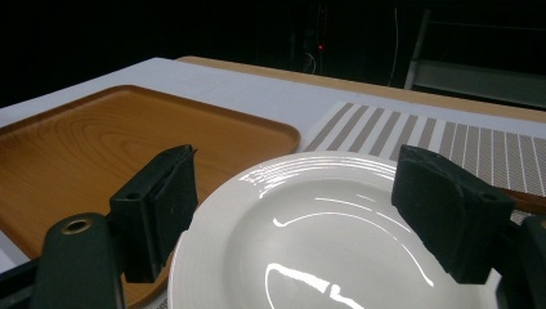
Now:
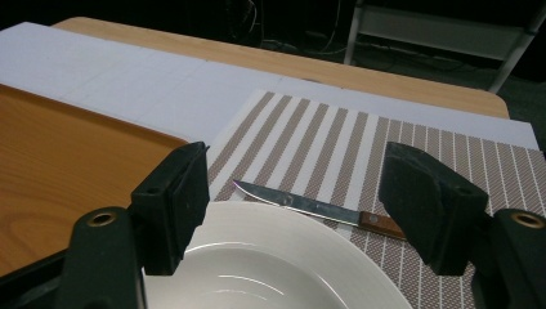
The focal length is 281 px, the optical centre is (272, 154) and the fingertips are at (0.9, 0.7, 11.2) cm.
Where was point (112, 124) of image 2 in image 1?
[237, 116]
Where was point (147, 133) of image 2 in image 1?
[264, 121]
